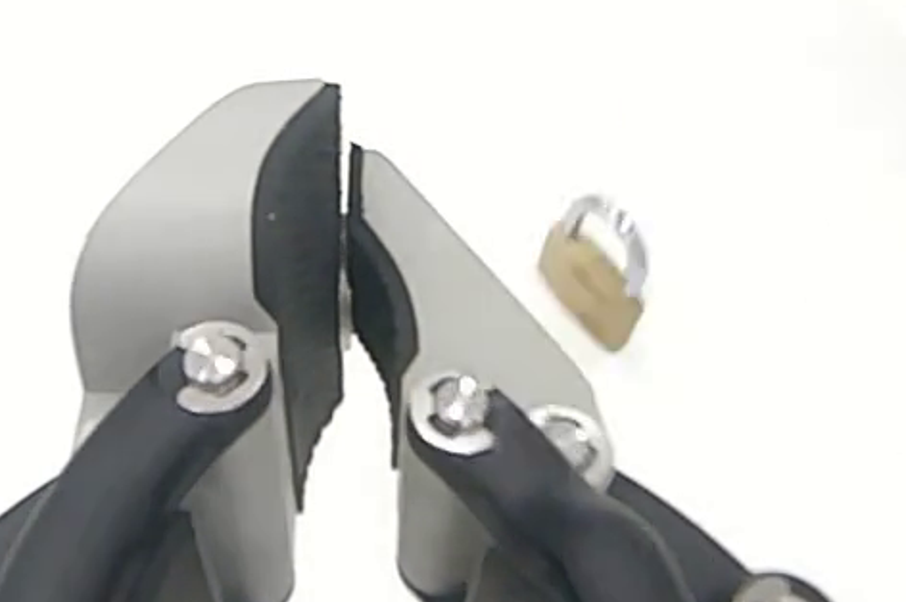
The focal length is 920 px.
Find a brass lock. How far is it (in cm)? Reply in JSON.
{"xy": [596, 267], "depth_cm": 33.3}
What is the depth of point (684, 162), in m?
0.398
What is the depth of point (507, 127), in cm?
40.7
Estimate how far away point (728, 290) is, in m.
0.362
